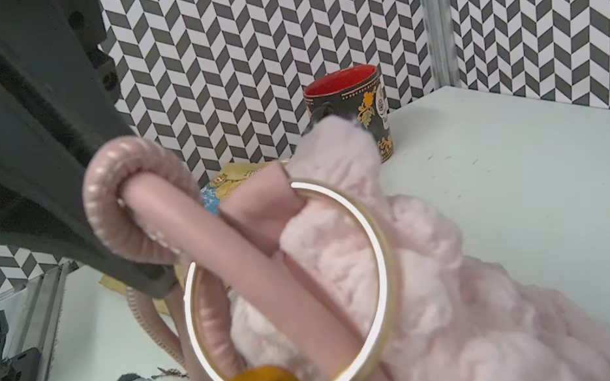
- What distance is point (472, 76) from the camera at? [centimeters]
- 75.6 centimeters
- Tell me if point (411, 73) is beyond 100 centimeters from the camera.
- no
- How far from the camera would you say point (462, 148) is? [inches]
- 22.4 inches
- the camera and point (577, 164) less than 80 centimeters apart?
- yes
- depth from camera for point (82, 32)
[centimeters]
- 14.3 centimeters
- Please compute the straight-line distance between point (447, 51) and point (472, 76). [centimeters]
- 5.8 centimeters
